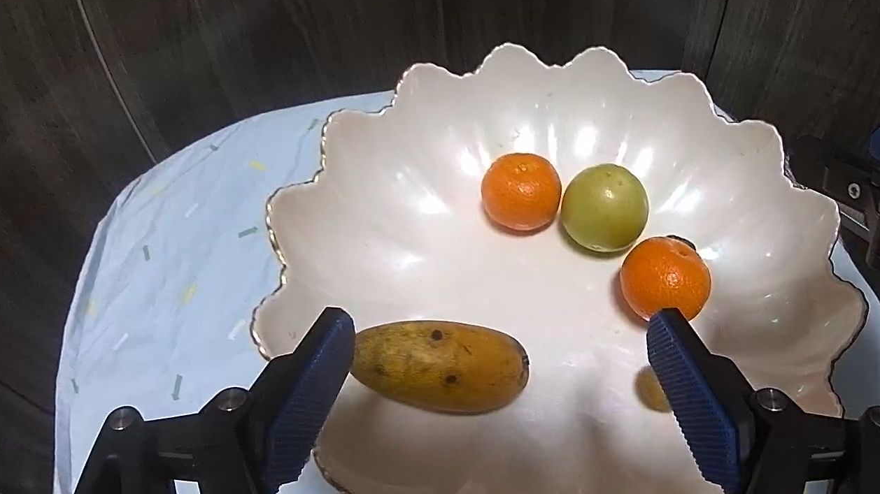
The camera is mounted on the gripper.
Confirm or deny: the green fruit at (604, 209) is wider than 7 centimetres. (yes/no)
Answer: no
what is distance of the big white bowl to the camera
[cm]
Answer: 16 centimetres
Which of the mango at (449, 367) or the pale blue cloth is the shorter distance from the camera?
Answer: the mango
Estimate how far from the lens the green fruit at (604, 209) is. [cm]
Answer: 21 centimetres
